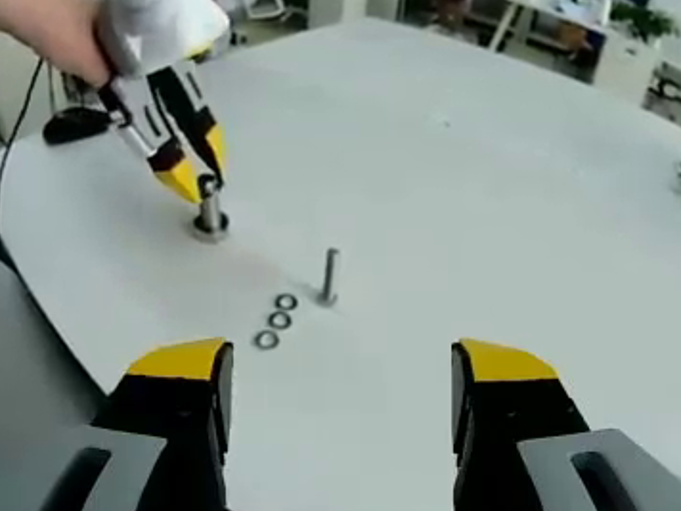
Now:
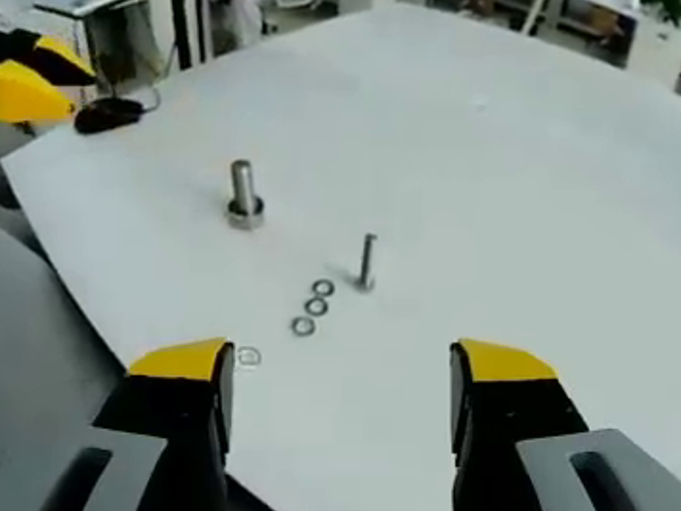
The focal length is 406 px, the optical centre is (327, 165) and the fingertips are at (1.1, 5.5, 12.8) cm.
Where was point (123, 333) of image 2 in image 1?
[89, 347]
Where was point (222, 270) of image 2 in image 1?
[187, 284]
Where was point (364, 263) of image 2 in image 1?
[327, 277]
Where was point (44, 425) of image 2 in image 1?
[20, 436]
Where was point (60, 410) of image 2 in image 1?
[34, 421]
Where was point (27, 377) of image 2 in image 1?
out of view
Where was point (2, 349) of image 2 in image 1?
out of view
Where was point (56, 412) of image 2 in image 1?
[30, 423]
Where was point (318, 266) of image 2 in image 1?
[281, 281]
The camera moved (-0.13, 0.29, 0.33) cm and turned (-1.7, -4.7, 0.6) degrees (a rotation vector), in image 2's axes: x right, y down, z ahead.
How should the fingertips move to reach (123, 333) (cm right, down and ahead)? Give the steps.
In image 1: (89, 347)
Lens distortion: too large to triangulate
Estimated depth ≈ 27.6 cm
Right of the camera ≈ -16.5 cm
Down from the camera ≈ 13.6 cm
Offset = (right, down, depth) - fingertips = (-16.5, 13.6, 27.6) - (1.1, 5.5, 12.8) = (-17.6, 8.1, 14.8) cm
Between the fingers? no
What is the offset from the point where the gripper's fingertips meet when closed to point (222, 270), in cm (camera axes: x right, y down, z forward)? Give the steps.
In image 1: (187, 284)
Lens distortion: too large to triangulate
Estimated depth ≈ 34.0 cm
Right of the camera ≈ -9.2 cm
Down from the camera ≈ 9.3 cm
Offset = (right, down, depth) - fingertips = (-9.2, 9.3, 34.0) - (1.1, 5.5, 12.8) = (-10.3, 3.8, 21.2) cm
Between the fingers? no
